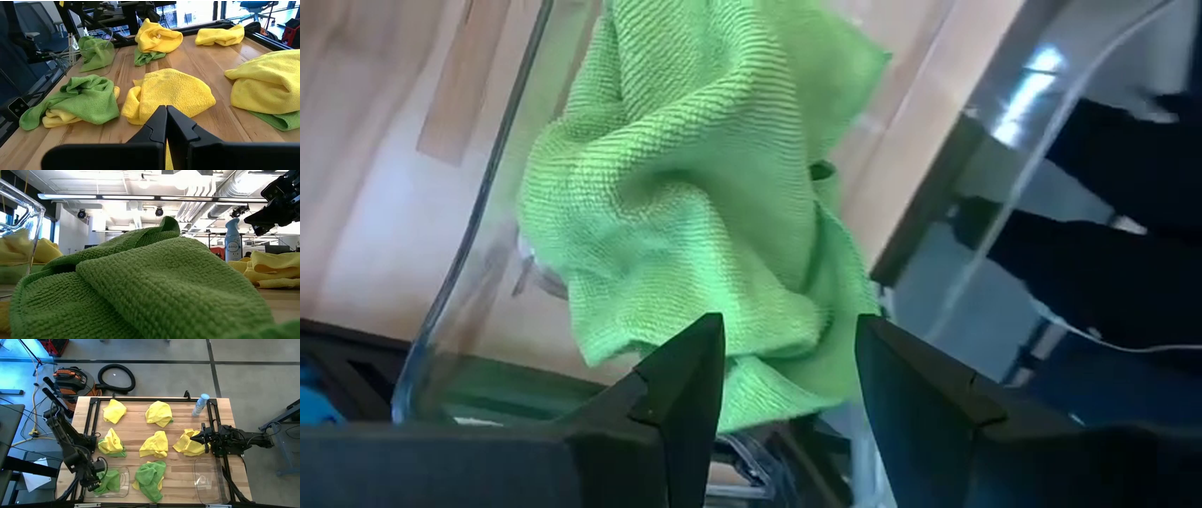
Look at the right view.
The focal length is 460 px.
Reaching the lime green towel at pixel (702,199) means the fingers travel 2.7cm left, 2.3cm up and 4.9cm forward.
